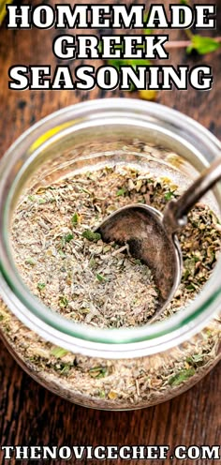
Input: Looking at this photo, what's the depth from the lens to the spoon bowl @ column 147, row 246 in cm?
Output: About 47.4 cm.
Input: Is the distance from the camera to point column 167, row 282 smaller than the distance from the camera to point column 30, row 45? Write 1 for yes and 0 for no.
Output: 1
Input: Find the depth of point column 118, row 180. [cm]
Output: About 48.7 cm.
